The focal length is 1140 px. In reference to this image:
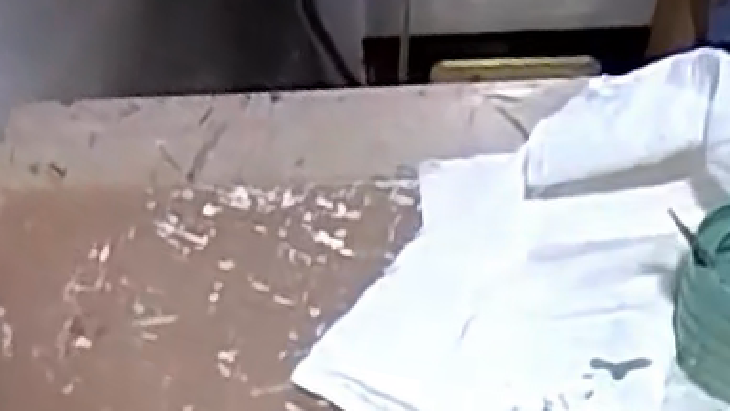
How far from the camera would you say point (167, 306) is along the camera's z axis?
541mm

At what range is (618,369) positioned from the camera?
47.3cm

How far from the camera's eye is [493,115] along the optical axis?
2.127 ft

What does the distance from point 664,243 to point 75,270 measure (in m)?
0.286

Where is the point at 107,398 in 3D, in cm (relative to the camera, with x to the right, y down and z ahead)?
(-11.3, 8.5, 50.5)

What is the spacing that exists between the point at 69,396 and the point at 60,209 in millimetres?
132

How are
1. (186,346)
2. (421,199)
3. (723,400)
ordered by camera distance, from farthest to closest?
(421,199)
(186,346)
(723,400)

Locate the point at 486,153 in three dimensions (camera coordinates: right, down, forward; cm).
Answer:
(6.5, -2.8, 61.0)

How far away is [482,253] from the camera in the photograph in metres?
0.535

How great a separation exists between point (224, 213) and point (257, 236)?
2.6 cm

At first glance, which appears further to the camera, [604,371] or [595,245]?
[595,245]

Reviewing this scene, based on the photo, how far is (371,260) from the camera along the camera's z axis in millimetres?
553

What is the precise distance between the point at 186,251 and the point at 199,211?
0.026m

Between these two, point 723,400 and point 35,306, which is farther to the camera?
point 35,306

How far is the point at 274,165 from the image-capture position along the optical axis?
0.613m

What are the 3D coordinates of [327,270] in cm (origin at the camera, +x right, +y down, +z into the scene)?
(-1.8, 3.2, 55.4)

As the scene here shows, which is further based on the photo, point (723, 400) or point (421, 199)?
point (421, 199)

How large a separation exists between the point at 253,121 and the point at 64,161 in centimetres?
10.6

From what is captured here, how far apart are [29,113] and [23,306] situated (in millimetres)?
164

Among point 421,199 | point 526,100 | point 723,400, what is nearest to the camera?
point 723,400

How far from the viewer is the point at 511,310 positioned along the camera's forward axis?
1.664ft

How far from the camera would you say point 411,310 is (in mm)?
514

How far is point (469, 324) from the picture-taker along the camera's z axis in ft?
1.657
